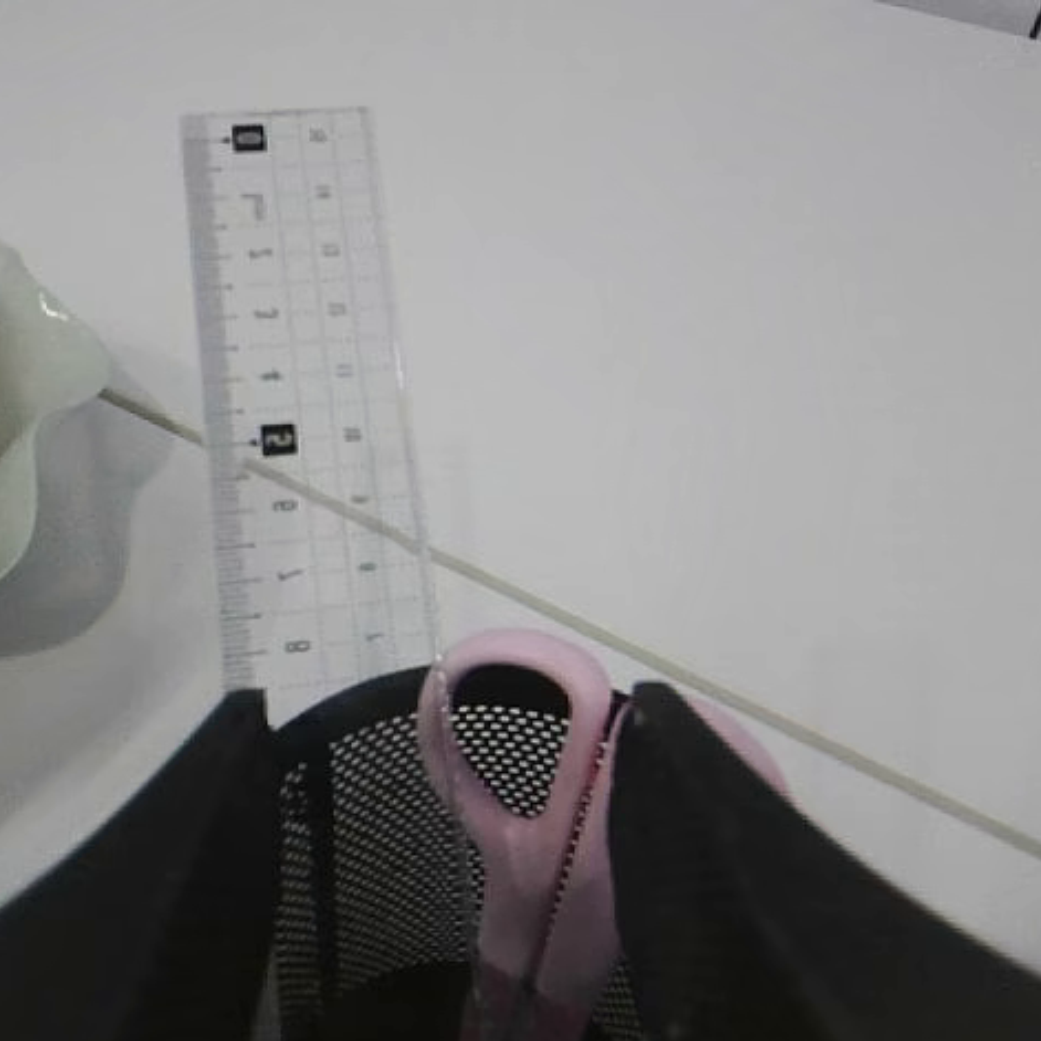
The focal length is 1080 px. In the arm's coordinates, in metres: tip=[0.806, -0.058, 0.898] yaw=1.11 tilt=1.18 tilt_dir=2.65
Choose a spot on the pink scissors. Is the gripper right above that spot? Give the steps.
Pink scissors: pixel (516, 887)
Going straight down, the gripper lands at: (394, 1014)
Gap right in the picture ≈ 0.015 m
Gap up in the picture ≈ 0.001 m
Picture right, in the arm's axes = (cos(yaw), sin(yaw)) = (cos(1.11), sin(1.11)) = (0.445, 0.896)
Picture up, in the arm's axes = (-sin(yaw), cos(yaw)) = (-0.896, 0.445)
Move = gap right × picture right + gap up × picture up = 0.015 × (0.445, 0.896) + 0.001 × (-0.896, 0.445) = (0.006, 0.014) m
Target = tip + move = (0.806, -0.058) + (0.006, 0.014) = (0.812, -0.044) m
Distance to move = √(0.006² + 0.014²) = 0.015 m
Lined up (within 0.02 m)? 0.015 < 0.02, so yes
